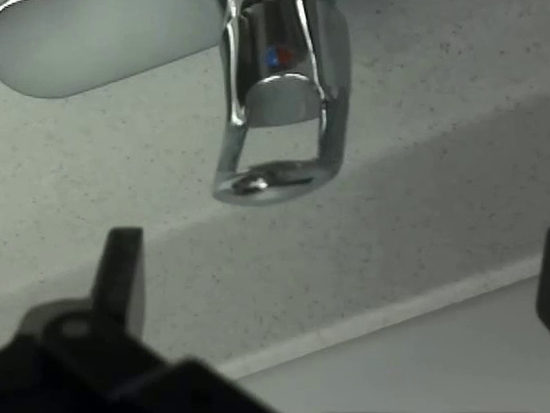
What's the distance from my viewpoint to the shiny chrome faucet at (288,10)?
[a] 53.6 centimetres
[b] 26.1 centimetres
[b]
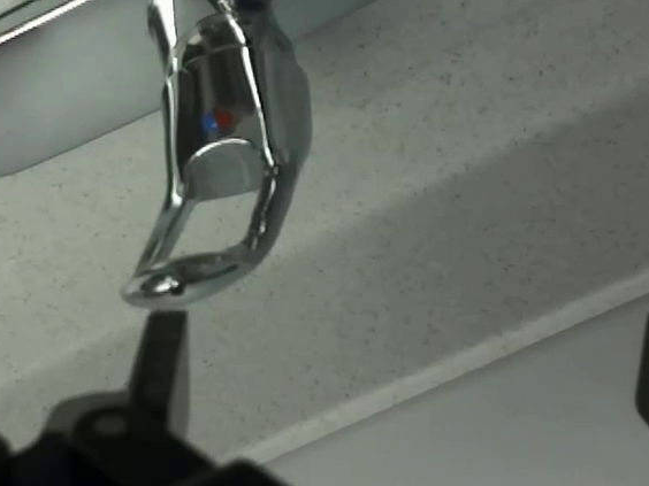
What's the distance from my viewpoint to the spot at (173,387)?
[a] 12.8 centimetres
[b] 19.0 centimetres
[a]
